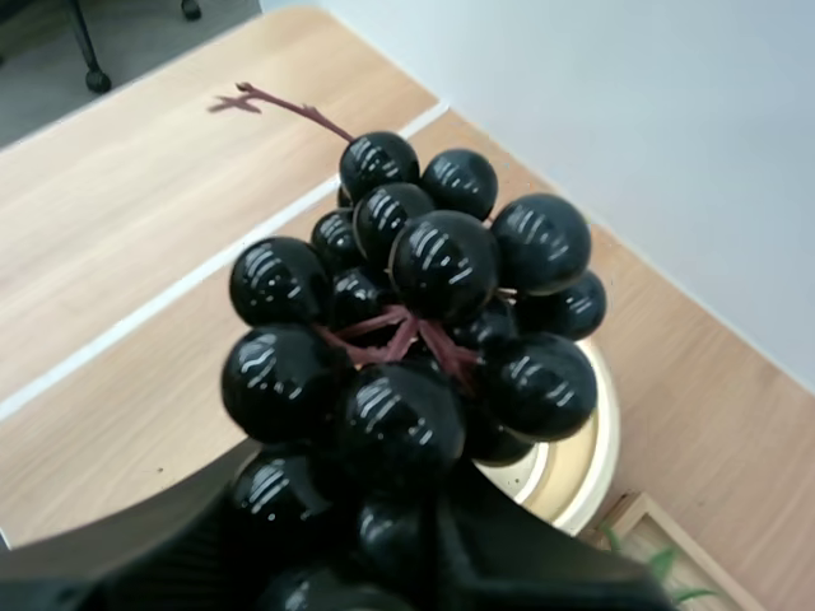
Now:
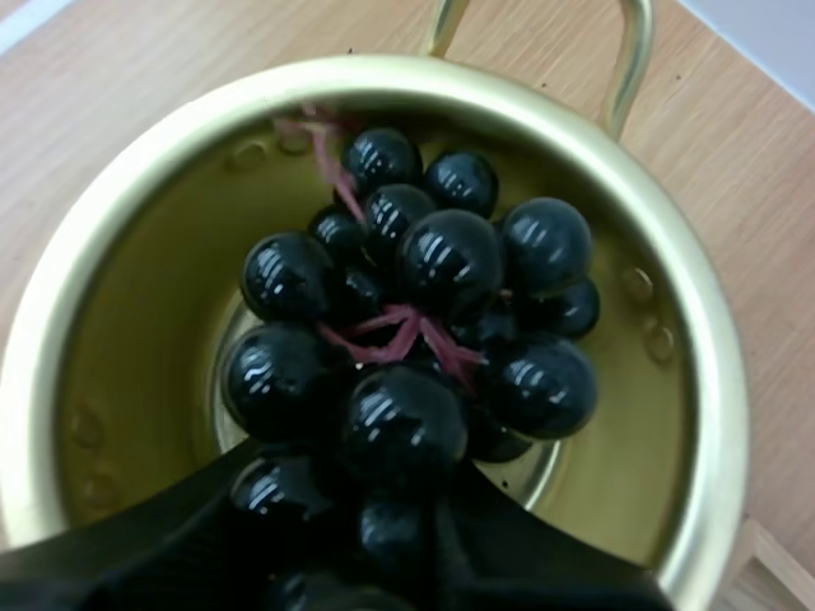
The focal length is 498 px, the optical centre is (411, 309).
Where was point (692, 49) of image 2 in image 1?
[616, 251]
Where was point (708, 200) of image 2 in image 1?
[627, 331]
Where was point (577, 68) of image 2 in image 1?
hidden
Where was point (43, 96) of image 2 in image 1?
hidden
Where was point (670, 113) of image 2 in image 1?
[605, 284]
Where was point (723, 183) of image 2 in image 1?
[635, 322]
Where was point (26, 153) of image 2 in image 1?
hidden
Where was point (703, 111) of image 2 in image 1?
[623, 284]
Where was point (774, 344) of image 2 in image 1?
[666, 410]
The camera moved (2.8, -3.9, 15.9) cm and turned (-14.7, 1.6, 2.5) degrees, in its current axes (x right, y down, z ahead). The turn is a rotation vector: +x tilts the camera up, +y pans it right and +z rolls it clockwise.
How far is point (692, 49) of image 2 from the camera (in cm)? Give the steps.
Match in image 1: (616, 251)
Lens distortion: small
Without the rotation = (616, 251) rotated by (14.7, -1.6, -2.5) degrees = (607, 107)
Shift in x = 607 - 692 = -85 px
Pixels from centre = 607 - 411 = 196 px
Depth = (focal length × move right - pixels from centre × move ahead) / shift = (498 × 2.8 - 196 × 15.9) / (-85) = (1394.4 - 3116.4) / (-85) = -1722 / (-85) = 20.3 cm
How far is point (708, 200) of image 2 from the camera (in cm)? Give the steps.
Match in image 1: (627, 331)
Lens distortion: small
Without the rotation = (627, 331) rotated by (14.7, -1.6, -2.5) degrees = (614, 193)
Shift in x = 614 - 708 = -94 px
Pixels from centre = 614 - 411 = 203 px
Depth = (focal length × move right - pixels from centre × move ahead) / shift = (498 × 2.8 - 203 × 15.9) / (-94) = (1394.4 - 3227.7) / (-94) = -1833.3 / (-94) = 19.5 cm
